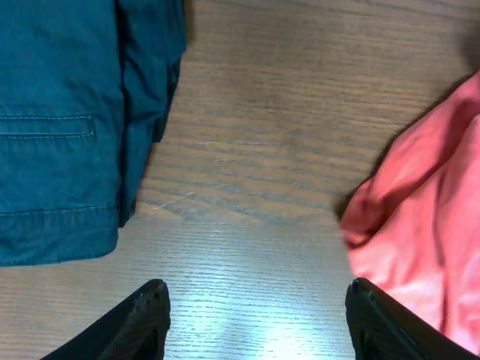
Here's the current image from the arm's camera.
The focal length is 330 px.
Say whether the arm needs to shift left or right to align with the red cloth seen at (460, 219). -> Right.
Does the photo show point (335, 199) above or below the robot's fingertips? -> Above.
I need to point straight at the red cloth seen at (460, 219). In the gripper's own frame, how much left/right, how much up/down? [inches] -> Right 6.0 inches, down 2.4 inches.
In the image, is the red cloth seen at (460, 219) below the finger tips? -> No.
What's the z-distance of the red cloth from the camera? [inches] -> Approx. 9.6 inches.
